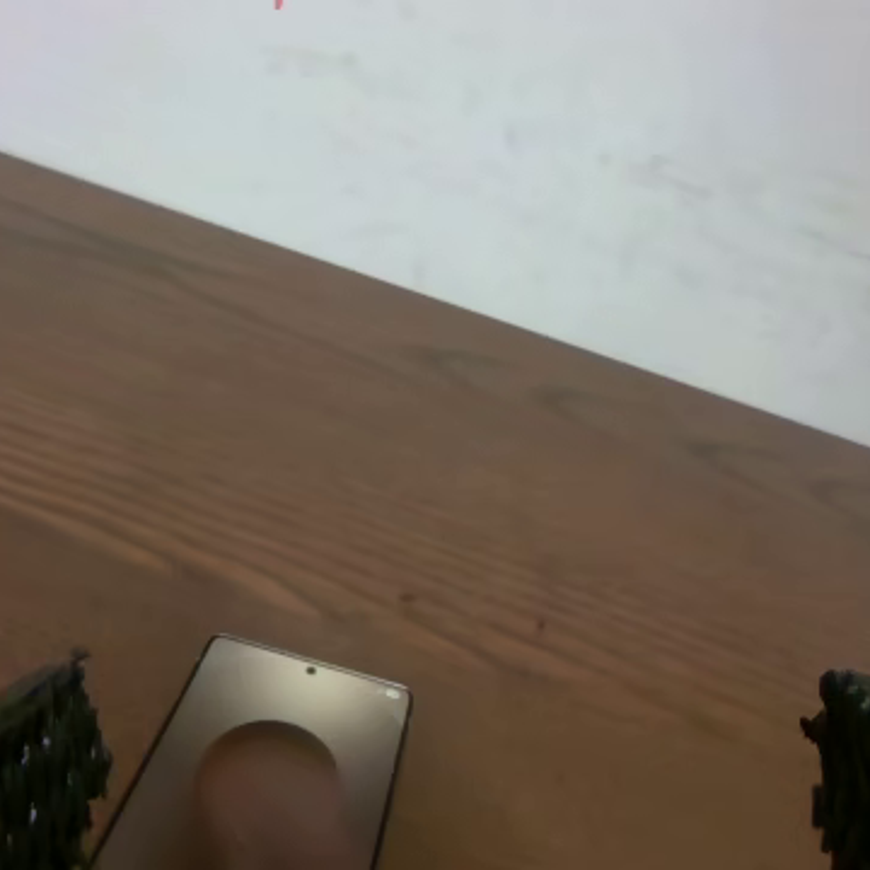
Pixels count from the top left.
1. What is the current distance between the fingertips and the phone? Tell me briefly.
I estimate 19.0 cm.
